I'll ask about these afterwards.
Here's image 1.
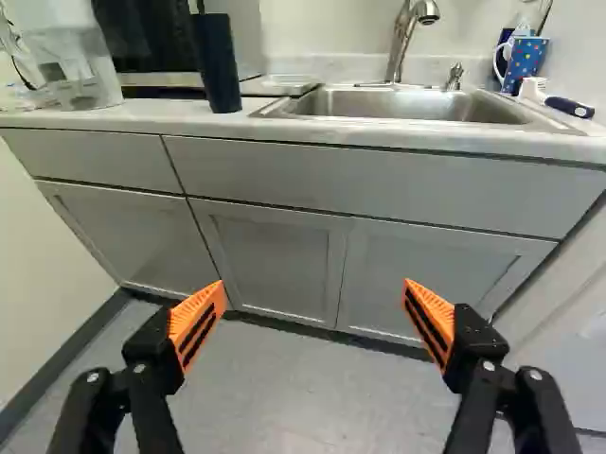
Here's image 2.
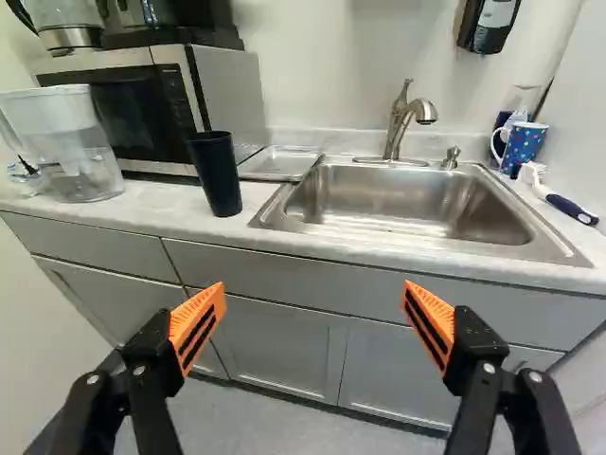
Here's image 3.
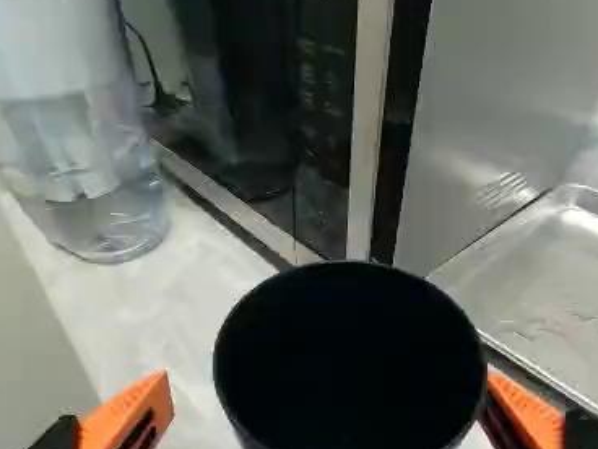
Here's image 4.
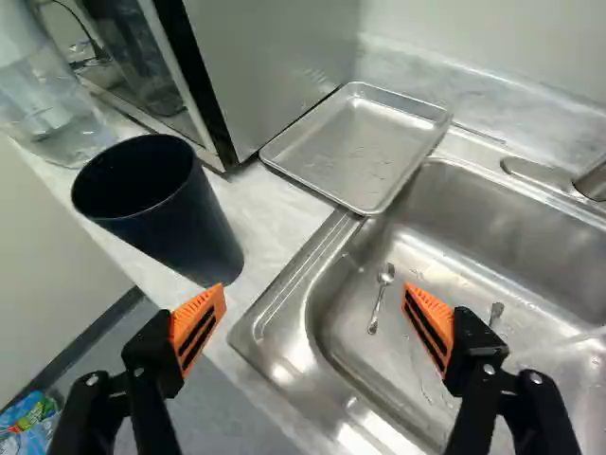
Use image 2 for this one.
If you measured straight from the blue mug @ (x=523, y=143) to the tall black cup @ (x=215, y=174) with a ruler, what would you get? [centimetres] 84.0 centimeters
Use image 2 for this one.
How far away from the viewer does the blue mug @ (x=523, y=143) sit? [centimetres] 64.0 centimeters
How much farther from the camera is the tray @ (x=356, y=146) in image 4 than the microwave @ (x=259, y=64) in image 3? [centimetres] 12.9 centimeters
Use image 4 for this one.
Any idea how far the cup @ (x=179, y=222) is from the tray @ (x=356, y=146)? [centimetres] 35.6 centimeters
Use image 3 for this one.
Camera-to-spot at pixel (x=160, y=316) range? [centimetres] 37.1 centimeters
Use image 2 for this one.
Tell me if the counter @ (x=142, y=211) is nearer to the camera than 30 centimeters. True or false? false
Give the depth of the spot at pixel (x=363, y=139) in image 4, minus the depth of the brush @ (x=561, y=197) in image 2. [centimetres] -7.9 centimeters
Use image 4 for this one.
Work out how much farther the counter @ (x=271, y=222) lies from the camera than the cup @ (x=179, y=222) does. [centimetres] 17.2 centimeters
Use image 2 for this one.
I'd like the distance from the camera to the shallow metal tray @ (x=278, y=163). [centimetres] 80.9 centimeters
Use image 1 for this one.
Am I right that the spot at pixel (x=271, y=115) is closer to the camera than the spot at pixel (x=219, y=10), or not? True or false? true
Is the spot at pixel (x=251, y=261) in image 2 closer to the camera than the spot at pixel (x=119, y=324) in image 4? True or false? true
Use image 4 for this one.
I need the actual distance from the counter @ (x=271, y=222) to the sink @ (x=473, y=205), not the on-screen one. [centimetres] 38.7 centimeters
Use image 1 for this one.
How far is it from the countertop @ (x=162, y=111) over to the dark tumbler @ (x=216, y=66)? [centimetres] 19.7 centimeters
